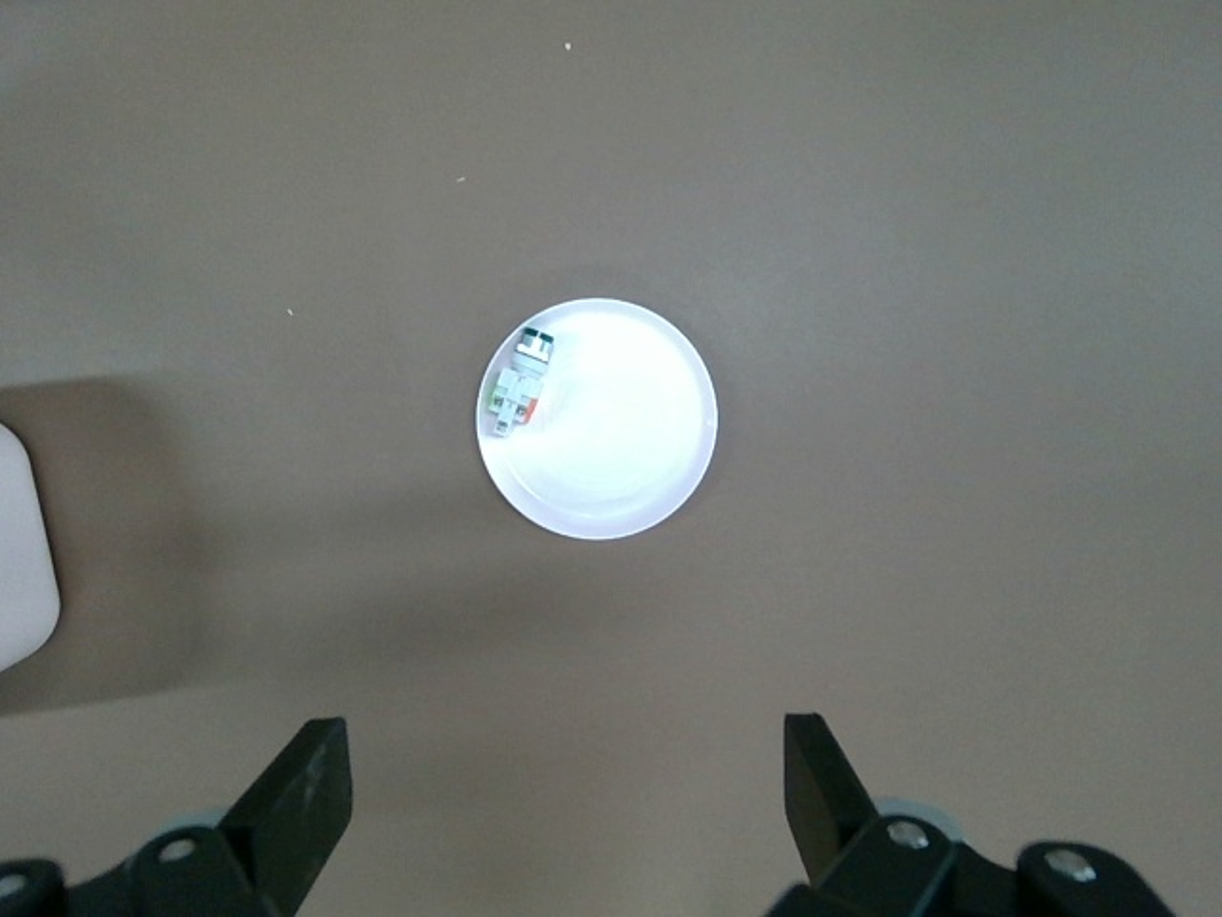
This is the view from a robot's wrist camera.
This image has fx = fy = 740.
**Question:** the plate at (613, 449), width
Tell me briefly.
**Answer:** For the plate at (613, 449), the width is 184 mm.

